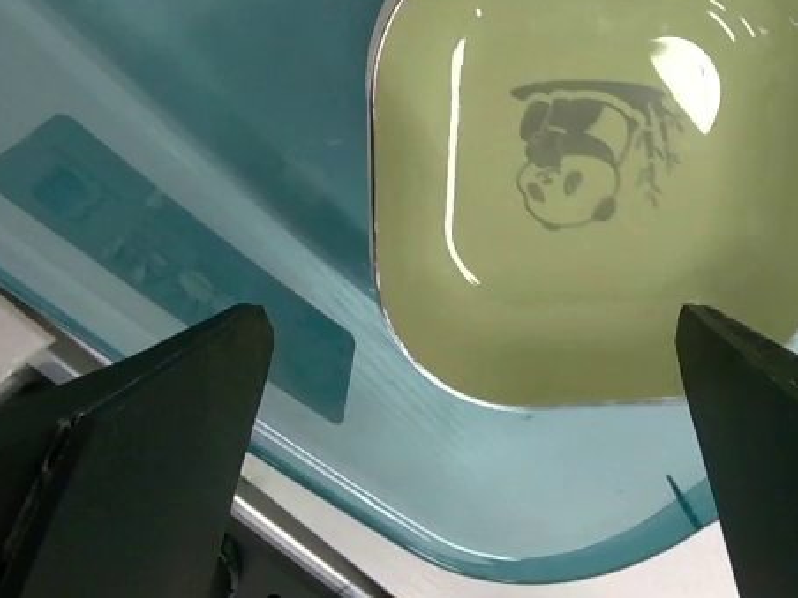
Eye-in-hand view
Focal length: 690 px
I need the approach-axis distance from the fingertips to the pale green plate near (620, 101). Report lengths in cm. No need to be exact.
10
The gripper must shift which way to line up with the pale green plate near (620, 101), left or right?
right
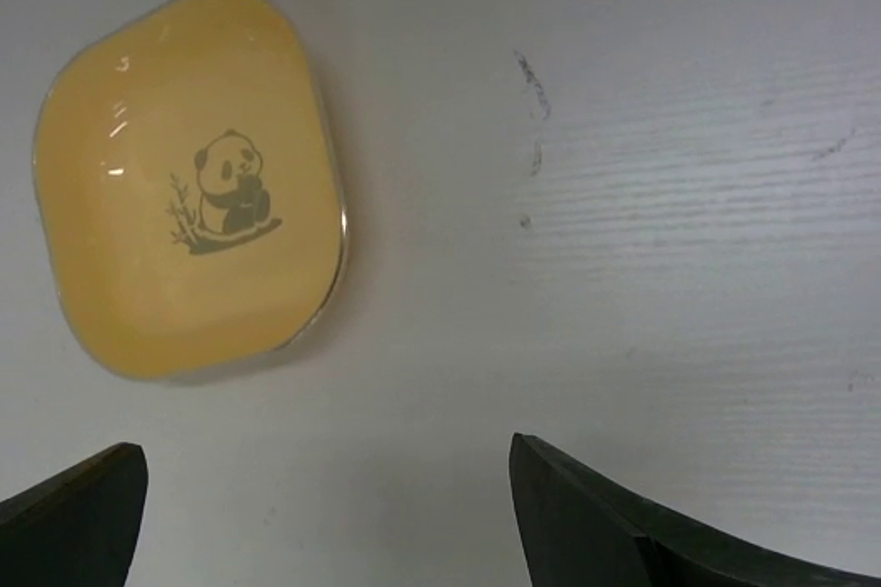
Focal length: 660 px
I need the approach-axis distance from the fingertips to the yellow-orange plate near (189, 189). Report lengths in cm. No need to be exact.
17
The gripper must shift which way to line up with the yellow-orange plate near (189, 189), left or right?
left
